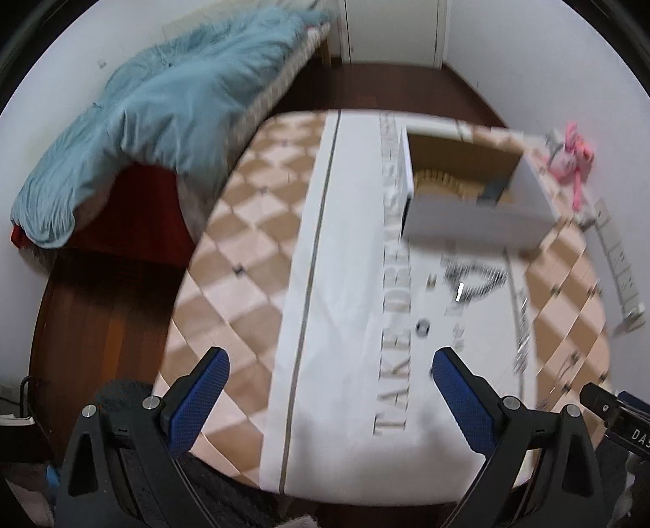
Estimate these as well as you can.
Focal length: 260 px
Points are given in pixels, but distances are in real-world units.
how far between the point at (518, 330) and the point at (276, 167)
38.1 cm
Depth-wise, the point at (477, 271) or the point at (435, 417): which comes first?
the point at (435, 417)
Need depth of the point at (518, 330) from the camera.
20.4 cm
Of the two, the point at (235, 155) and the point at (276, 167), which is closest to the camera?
the point at (276, 167)
